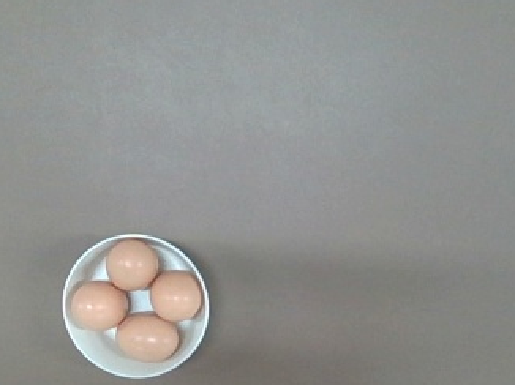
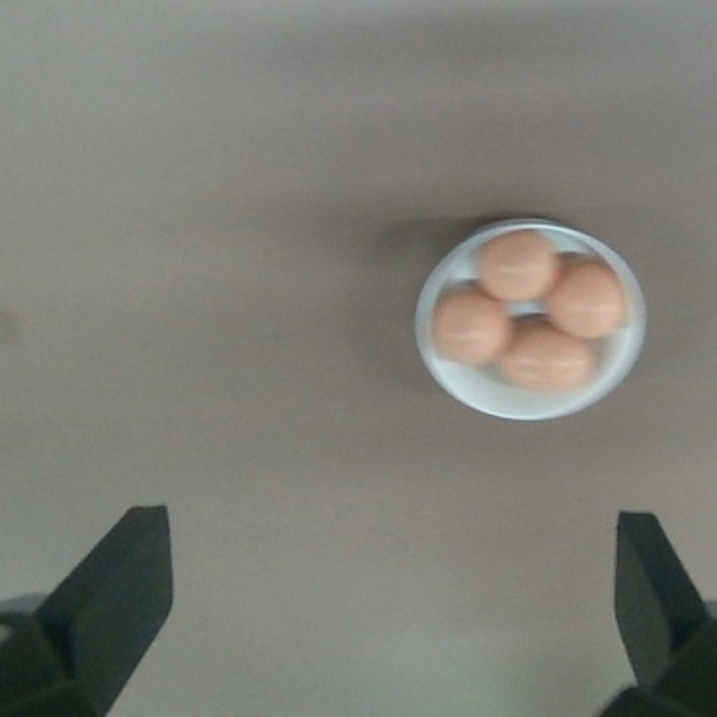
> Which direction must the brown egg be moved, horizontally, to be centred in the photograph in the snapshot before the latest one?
right
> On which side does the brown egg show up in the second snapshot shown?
right
